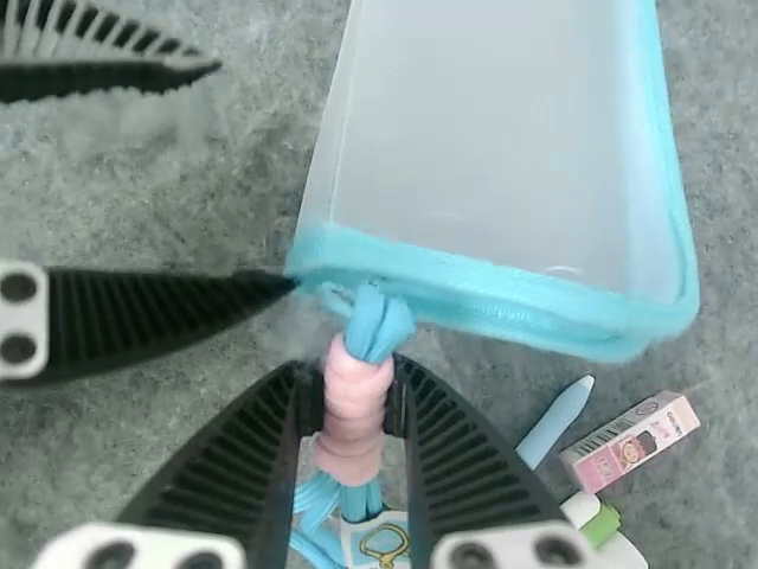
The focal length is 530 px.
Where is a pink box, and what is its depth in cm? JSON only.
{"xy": [630, 439], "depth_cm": 22.9}
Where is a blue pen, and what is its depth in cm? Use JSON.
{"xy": [556, 426], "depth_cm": 23.5}
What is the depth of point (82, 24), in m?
0.109
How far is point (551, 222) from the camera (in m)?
0.230
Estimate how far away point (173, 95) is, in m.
0.228
